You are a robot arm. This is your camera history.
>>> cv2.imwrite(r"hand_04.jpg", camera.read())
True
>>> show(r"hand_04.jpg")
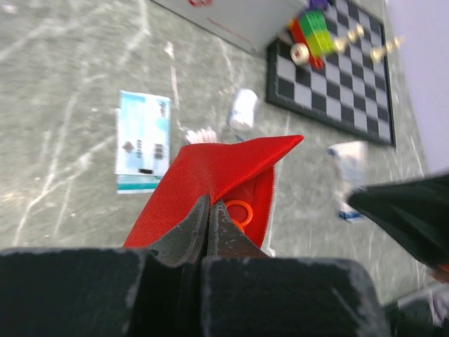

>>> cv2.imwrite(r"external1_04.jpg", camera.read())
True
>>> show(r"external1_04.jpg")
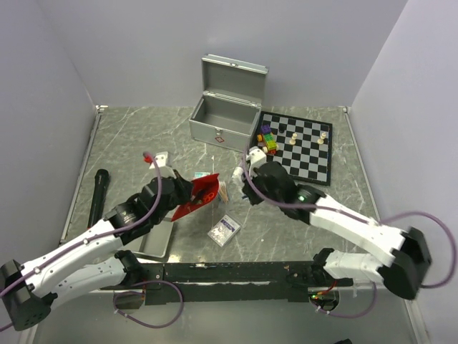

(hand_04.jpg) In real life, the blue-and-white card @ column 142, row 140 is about 12.2 cm long.
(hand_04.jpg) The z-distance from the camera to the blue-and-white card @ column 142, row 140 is 32.3 cm.
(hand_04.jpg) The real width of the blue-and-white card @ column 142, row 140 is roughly 6.0 cm.
